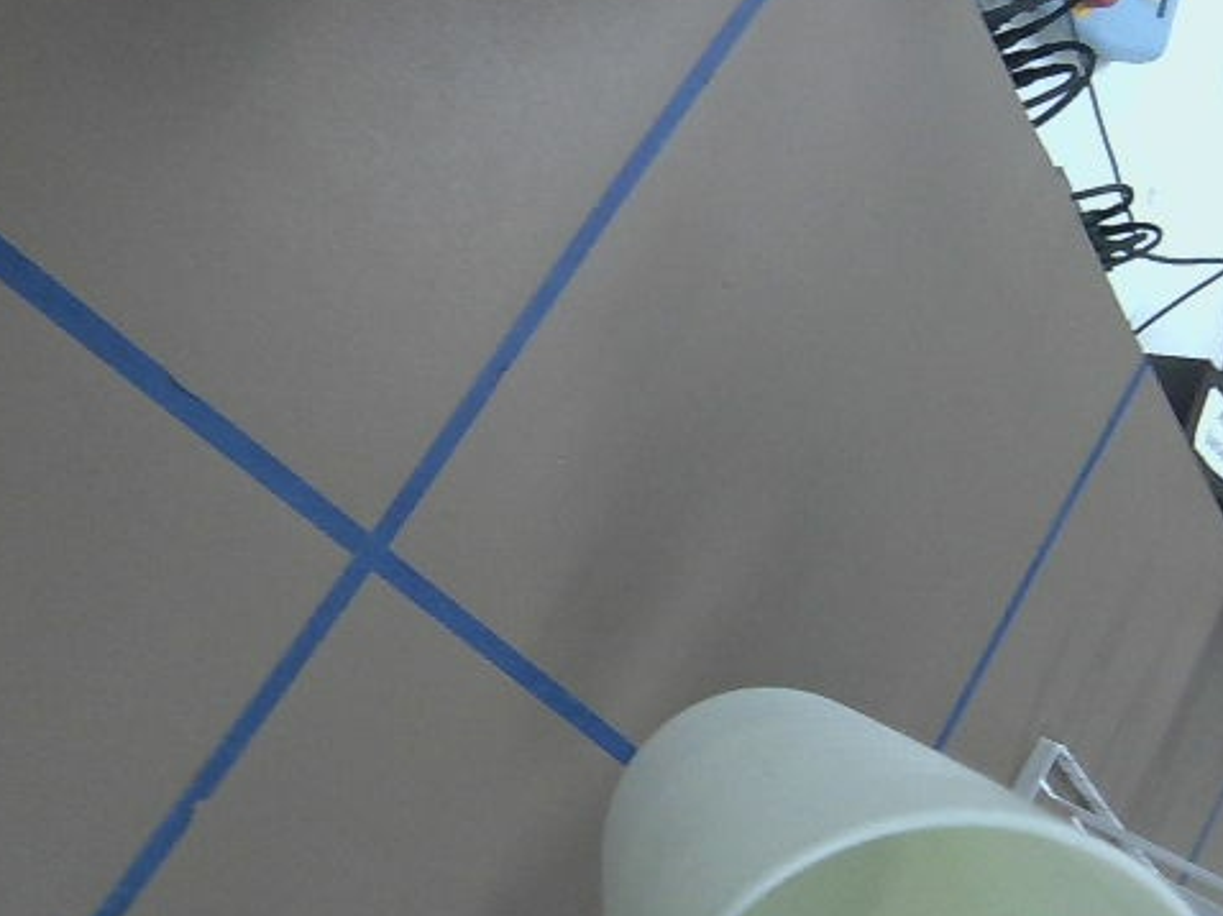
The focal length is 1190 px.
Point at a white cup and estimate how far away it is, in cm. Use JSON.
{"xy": [727, 904], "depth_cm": 17.0}
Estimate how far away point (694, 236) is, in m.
0.507
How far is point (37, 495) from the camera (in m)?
0.358
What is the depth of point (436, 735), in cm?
46.2
